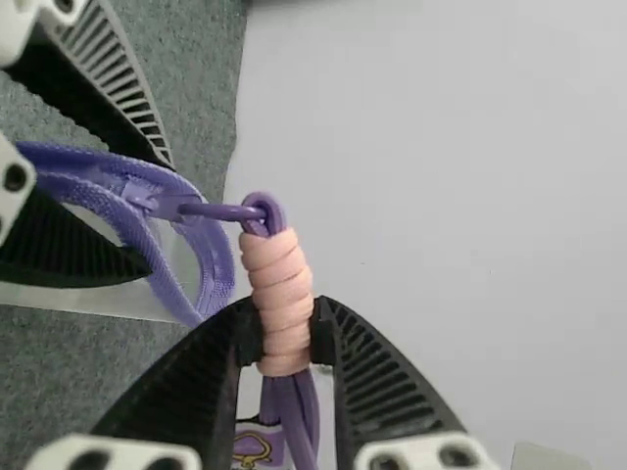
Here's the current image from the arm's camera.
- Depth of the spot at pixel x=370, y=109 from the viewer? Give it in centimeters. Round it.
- 48 cm
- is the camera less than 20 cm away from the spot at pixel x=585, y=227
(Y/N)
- N
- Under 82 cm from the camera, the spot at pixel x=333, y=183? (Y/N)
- Y
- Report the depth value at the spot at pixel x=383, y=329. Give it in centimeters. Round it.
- 44 cm
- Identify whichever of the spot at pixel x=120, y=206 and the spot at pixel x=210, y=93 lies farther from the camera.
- the spot at pixel x=210, y=93
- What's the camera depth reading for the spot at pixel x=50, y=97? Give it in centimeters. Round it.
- 11 cm
